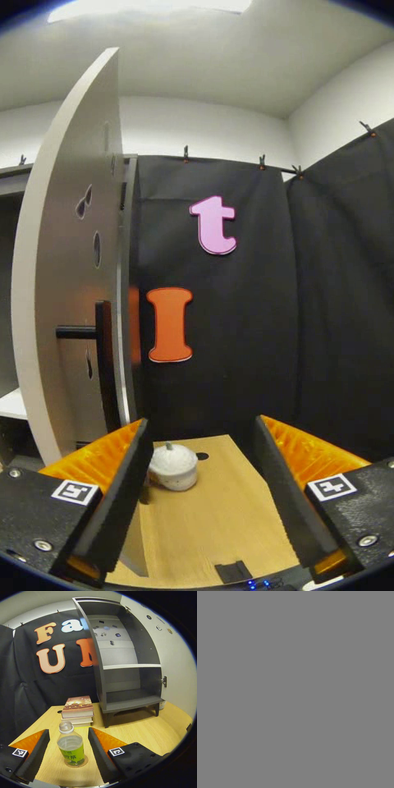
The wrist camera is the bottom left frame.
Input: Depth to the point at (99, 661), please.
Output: Estimated at 33.3 cm.
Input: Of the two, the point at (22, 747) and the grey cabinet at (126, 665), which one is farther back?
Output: The grey cabinet at (126, 665) is the farther one.
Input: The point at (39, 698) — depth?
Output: About 79.8 cm.
